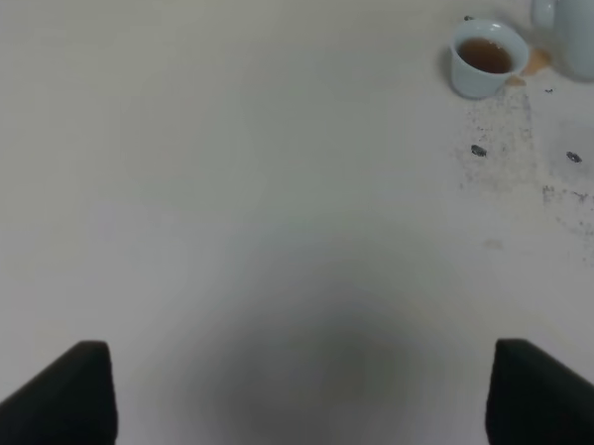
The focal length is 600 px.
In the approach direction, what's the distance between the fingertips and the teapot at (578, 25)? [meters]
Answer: Approximately 0.379 m.
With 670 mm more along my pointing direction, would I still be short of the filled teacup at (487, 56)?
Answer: No
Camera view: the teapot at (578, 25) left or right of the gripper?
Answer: Right!
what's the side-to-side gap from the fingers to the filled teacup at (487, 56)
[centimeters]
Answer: For the filled teacup at (487, 56): 14.9 cm to the right.
